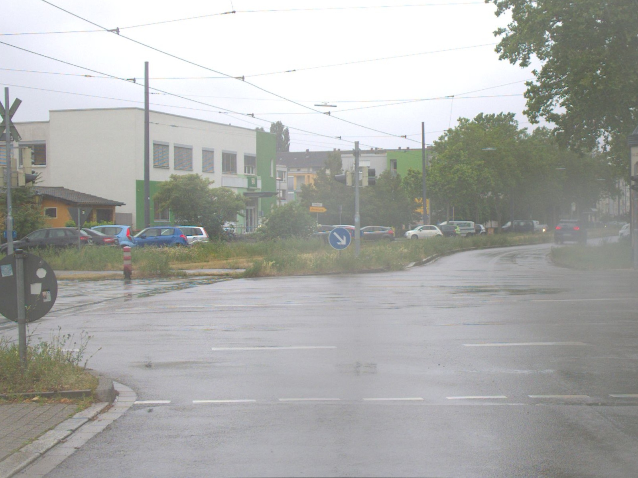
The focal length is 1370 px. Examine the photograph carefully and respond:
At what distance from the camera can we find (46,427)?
965cm

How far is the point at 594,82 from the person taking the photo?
48649 mm

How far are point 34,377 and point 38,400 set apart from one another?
2.20 feet

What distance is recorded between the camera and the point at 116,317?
20039mm

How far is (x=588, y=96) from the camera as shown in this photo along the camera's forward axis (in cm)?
5731

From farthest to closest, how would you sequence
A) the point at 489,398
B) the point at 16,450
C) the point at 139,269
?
the point at 139,269, the point at 489,398, the point at 16,450

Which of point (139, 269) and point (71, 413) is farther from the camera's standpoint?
point (139, 269)

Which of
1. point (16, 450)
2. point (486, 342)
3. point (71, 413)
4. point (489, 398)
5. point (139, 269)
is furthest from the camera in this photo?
point (139, 269)

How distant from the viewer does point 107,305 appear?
23.2 m

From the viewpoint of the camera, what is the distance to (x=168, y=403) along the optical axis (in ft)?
35.8

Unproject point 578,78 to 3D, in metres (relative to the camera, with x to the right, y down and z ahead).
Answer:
(9.88, -6.05, 51.83)

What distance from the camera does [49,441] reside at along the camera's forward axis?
9209mm

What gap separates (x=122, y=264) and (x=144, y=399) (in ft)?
100

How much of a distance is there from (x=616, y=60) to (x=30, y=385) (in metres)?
40.6

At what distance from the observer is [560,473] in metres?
8.26

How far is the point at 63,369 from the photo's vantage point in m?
11.8

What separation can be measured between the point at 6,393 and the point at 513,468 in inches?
178

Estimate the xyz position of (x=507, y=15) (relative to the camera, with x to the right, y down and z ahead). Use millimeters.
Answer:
(7570, -8907, 54652)

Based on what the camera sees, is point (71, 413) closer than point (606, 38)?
Yes

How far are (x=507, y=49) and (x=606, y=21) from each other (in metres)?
6.61

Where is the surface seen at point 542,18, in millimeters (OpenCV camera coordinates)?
(8219, -8067, 50116)

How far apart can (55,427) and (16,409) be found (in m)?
0.95
